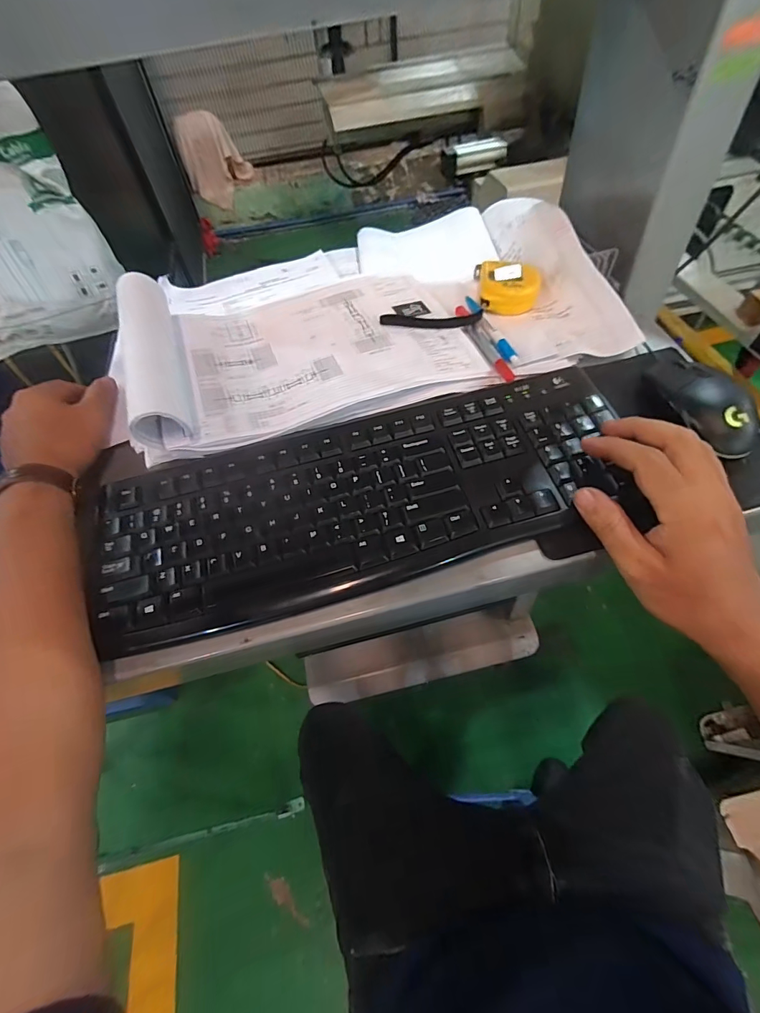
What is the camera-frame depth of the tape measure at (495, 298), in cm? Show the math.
Edges: (379, 316), (541, 279)
True size parallel to the image plane: about 17.8 cm
Size in pixels = sqrt((541 - 379)^2 + (316 - 279)^2) = 166 px
Focal length: about 420 px
Depth = focal length * true size / size in pixels = 420 * 17.8 / 166 = 45.0 cm
